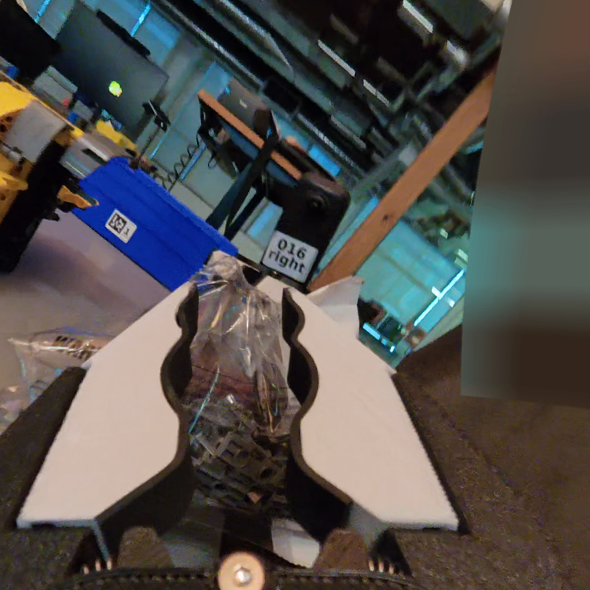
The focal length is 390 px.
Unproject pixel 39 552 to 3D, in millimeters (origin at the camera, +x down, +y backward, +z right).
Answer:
(38, -51, -38)

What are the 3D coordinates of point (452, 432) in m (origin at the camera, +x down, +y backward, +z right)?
(0.028, -0.081, 0.031)

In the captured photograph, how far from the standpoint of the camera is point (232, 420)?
0.149 m

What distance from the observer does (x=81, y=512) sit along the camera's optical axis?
0.056 meters

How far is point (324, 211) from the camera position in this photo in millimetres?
311

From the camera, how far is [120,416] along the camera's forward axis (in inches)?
2.95

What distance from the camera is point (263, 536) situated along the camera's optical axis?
0.713 ft

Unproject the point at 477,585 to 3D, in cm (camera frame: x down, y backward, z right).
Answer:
(4.1, -5.5, 2.5)

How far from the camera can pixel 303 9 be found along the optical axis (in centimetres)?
457.7

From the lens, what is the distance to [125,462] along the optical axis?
0.066 metres

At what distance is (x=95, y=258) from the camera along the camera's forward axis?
46.4 cm

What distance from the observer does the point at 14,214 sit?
268 mm
